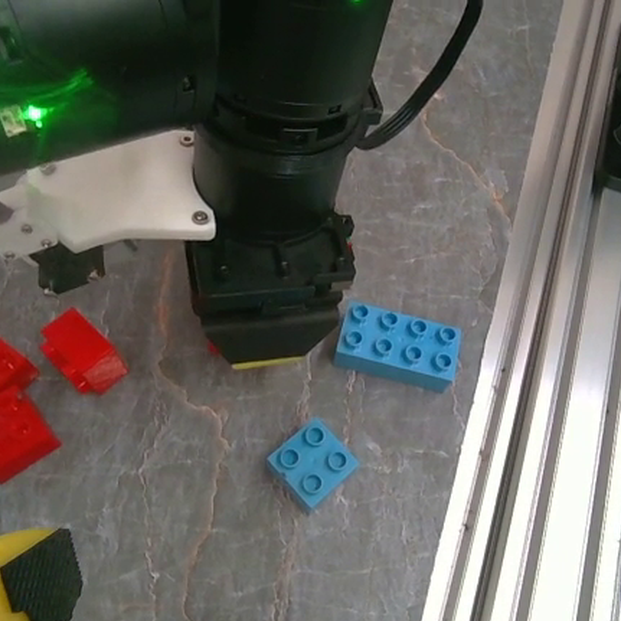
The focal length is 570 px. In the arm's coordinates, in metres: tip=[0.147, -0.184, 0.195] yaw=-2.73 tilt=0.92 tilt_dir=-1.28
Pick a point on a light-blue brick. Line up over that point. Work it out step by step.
Light-blue brick: at (407, 349)
Going straight down, the gripper lands at: (296, 600)
Offset right in the picture ≈ 0.053 m
Offset up in the picture ≈ 0.120 m
Picture right, in the arm's axes = (cos(yaw), sin(yaw)) = (cos(-2.73), sin(-2.73)) = (-0.916, -0.400)
Picture up, in the arm's axes = (-sin(yaw), cos(yaw)) = (0.400, -0.916)
Move = offset right × picture right + offset up × picture up = 0.053 × (-0.916, -0.400) + 0.120 × (0.400, -0.916) = (-0.001, -0.131) m
Target = tip + move = (0.147, -0.184) + (-0.001, -0.131) = (0.146, -0.315) m
Distance to move = √((-0.001)² + (-0.131)²) = 0.131 m
Lined up before moving (within 0.02 m)? 0.131 ≥ 0.02, so no
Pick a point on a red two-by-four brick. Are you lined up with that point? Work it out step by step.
Red two-by-four brick: at (3, 432)
Going straight down, the gripper lands at: (296, 600)
Offset right in the picture ≈ -0.137 m
Offset up in the picture ≈ 0.069 m
Picture right, in the arm's axes = (cos(yaw), sin(yaw)) = (cos(-2.73), sin(-2.73)) = (-0.916, -0.400)
Picture up, in the arm's axes = (-sin(yaw), cos(yaw)) = (0.400, -0.916)
Move = offset right × picture right + offset up × picture up = -0.137 × (-0.916, -0.400) + 0.069 × (0.400, -0.916) = (0.153, -0.008) m
Target = tip + move = (0.147, -0.184) + (0.153, -0.008) = (0.300, -0.192) m
Distance to move = √(0.153² + (-0.008)²) = 0.153 m
Lined up (within 0.02 m)? 0.153 ≥ 0.02, so no
